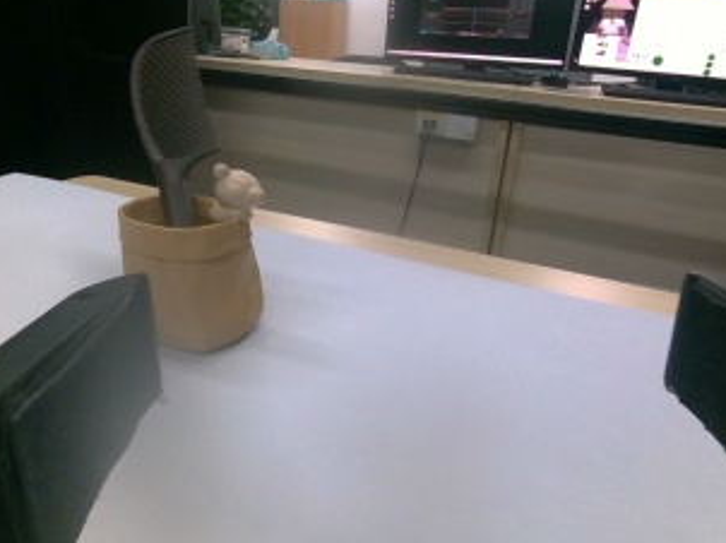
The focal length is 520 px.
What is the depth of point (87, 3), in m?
1.276
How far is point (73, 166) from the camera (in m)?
1.372
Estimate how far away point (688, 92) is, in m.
1.432
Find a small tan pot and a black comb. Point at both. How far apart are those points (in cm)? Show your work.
Small tan pot: pixel (191, 275), depth: about 29.0 cm
Black comb: pixel (174, 121), depth: about 34.3 cm
Difference across the image: about 10.3 cm
Depth difference = 34.3 - 29.0 = 5.3 cm
Straight-line distance = sqrt(difference across the image^2 + depth difference^2) = sqrt(10.3^2 + 5.3^2) = 11.6 cm
